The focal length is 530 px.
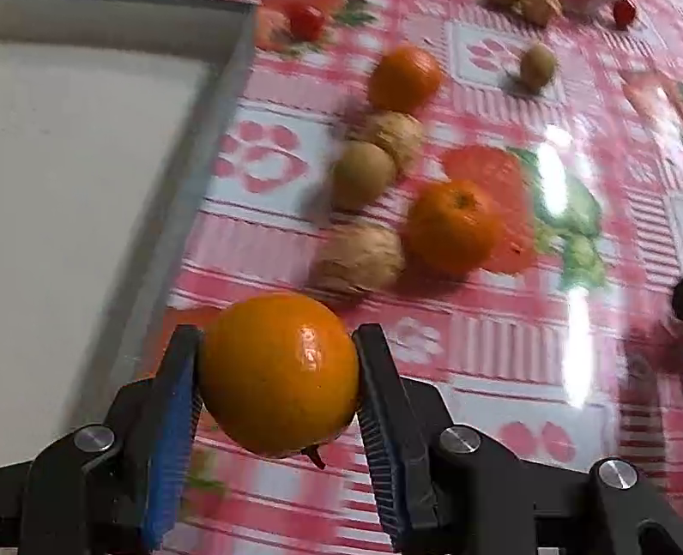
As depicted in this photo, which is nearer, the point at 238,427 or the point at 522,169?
the point at 238,427

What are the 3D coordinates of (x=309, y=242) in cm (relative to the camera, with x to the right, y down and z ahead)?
(-1.3, -1.4, 21.1)

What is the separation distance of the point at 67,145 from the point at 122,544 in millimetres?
206

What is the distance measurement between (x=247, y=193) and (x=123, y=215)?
54 millimetres

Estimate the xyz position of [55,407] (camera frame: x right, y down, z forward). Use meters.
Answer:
(-0.095, 0.047, 0.158)

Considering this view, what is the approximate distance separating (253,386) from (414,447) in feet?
0.107

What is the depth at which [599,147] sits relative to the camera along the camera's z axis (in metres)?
0.267

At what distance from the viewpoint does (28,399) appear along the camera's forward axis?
0.157m

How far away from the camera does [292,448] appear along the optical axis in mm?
104

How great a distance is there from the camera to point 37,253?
0.187 m

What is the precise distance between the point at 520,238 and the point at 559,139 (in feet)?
0.263

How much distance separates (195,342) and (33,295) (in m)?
0.110

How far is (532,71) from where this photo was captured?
0.895 ft

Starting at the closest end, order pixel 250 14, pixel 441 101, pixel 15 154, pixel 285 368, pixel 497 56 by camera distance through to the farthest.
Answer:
pixel 285 368
pixel 15 154
pixel 250 14
pixel 441 101
pixel 497 56

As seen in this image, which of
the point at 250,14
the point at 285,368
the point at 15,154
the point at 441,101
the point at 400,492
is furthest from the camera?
the point at 441,101

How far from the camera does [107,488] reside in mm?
71

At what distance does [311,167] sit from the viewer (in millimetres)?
232

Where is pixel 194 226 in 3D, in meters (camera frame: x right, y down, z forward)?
(-0.059, -0.020, 0.207)

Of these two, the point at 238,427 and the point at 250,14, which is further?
the point at 250,14

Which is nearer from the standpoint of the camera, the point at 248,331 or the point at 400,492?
the point at 400,492

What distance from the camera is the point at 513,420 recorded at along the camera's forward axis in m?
0.181

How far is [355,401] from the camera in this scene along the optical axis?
10.8cm

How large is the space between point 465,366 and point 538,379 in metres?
0.030
